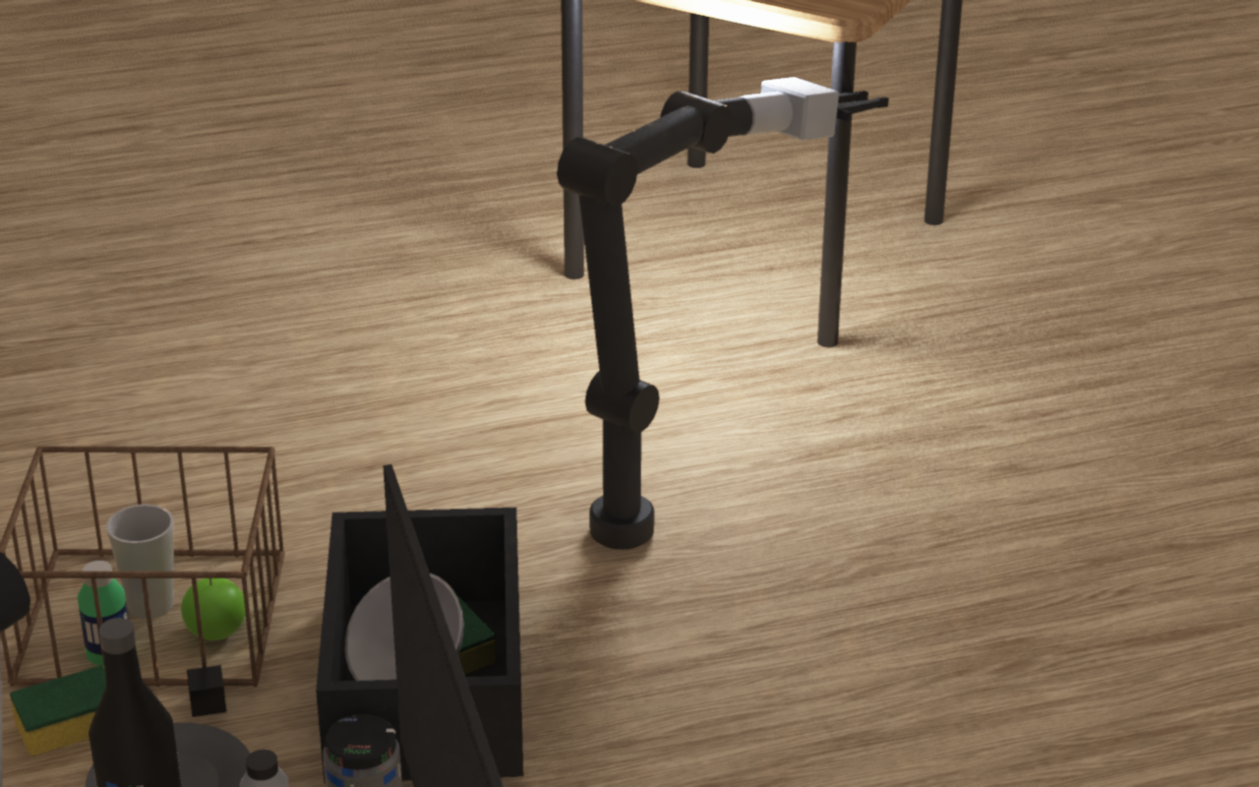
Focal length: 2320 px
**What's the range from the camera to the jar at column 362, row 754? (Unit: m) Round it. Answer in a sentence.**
The distance between the lens and the jar at column 362, row 754 is 2.2 m.

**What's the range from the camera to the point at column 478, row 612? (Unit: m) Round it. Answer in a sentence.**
The distance between the lens and the point at column 478, row 612 is 2.6 m.

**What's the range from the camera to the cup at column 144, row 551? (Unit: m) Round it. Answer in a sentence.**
The distance between the lens and the cup at column 144, row 551 is 2.5 m.

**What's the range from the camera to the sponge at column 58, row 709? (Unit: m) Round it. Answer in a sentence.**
The distance between the lens and the sponge at column 58, row 709 is 2.4 m.

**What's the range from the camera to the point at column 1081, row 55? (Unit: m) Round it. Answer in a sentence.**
The distance between the lens and the point at column 1081, row 55 is 3.8 m.

